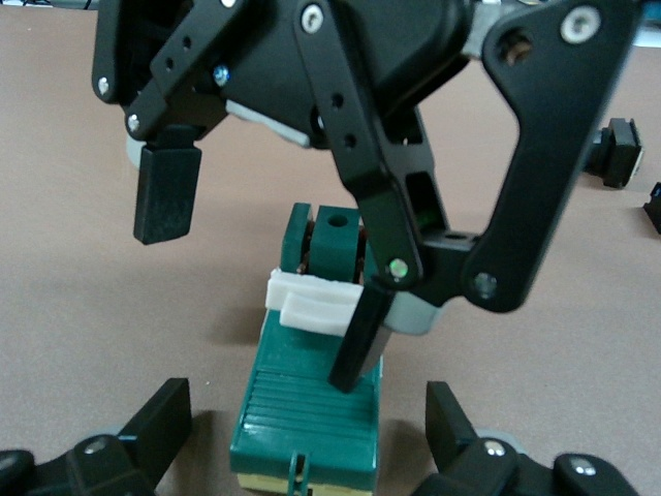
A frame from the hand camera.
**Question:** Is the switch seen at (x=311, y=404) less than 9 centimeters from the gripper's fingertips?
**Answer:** Yep.

